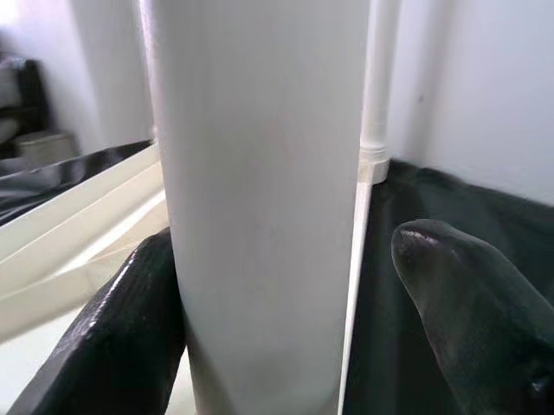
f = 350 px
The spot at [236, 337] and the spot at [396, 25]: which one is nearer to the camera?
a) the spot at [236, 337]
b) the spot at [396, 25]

a

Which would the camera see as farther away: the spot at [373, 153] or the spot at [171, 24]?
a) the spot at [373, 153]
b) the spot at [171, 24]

a

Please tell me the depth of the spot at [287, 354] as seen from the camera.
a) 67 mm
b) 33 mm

a

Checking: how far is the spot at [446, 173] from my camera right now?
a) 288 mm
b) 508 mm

b

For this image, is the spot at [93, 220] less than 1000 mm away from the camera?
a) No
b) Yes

b

